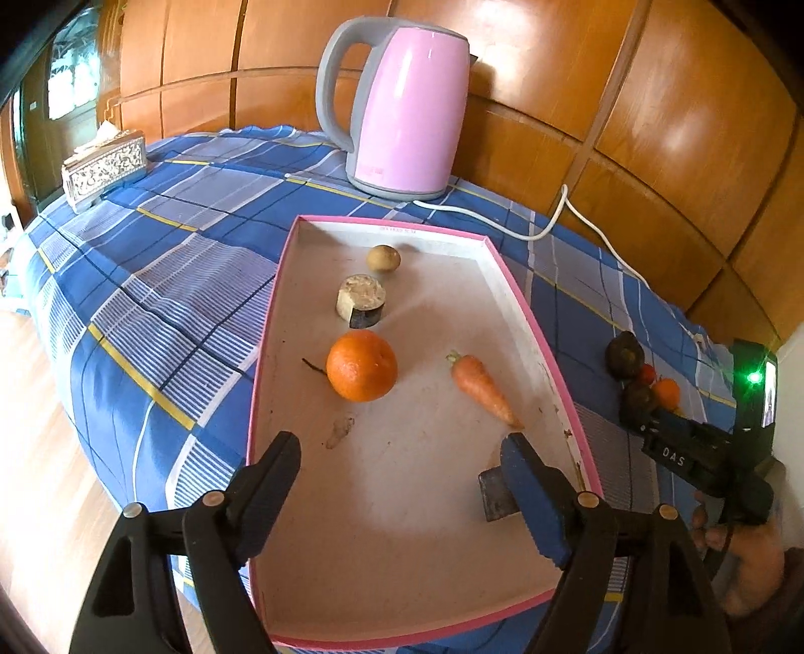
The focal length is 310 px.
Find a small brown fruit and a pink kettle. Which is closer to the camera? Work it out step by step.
Small brown fruit: at (383, 258), depth ≈ 24.2 cm
Pink kettle: at (402, 108), depth ≈ 27.1 cm
Compare the depths: 24.2 < 27.1
Answer: small brown fruit
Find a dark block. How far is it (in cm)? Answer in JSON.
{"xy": [494, 494], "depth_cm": 13.8}
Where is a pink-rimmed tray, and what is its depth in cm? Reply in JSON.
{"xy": [494, 314], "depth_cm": 25.7}
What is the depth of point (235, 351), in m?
0.184
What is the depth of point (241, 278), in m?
0.228
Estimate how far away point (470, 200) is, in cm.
41.1
